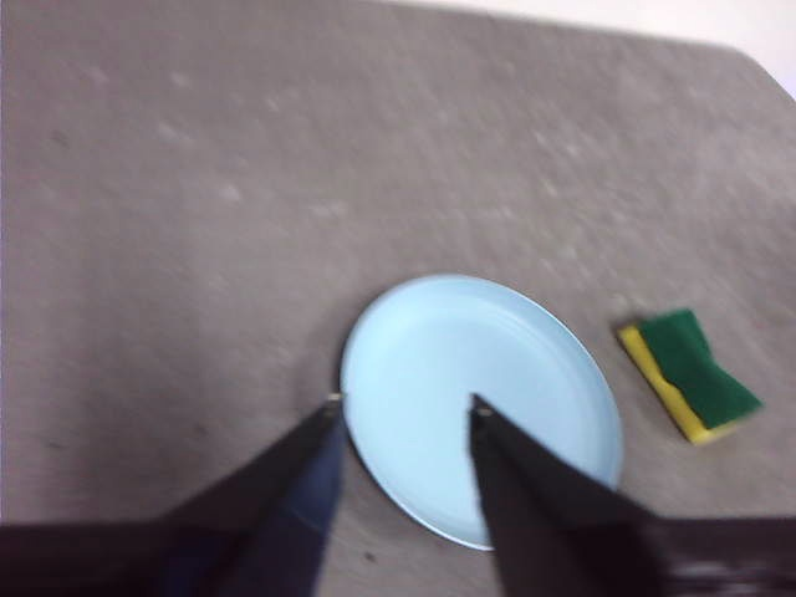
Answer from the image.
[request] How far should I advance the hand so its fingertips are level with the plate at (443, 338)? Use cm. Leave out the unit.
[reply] 27.4
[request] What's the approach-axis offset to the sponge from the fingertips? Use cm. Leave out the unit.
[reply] 31.1
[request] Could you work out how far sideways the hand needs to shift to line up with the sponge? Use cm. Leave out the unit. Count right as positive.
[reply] 21.5
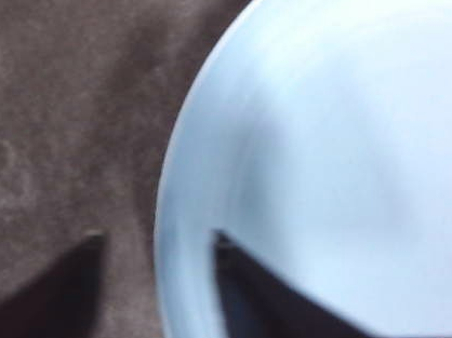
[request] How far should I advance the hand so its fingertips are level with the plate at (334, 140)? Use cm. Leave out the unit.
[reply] 3.9
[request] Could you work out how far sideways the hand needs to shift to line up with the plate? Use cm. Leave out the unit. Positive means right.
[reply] 5.8
